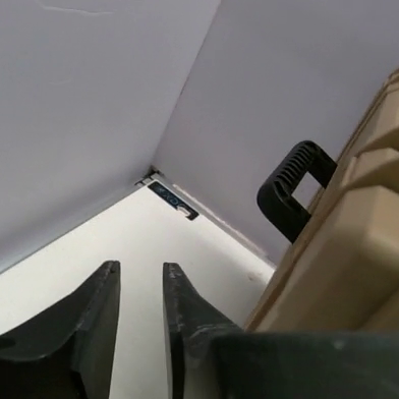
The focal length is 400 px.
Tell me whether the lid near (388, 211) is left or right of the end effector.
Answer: Should be right.
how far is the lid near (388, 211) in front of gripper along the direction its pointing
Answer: The lid near (388, 211): 0.018 m.
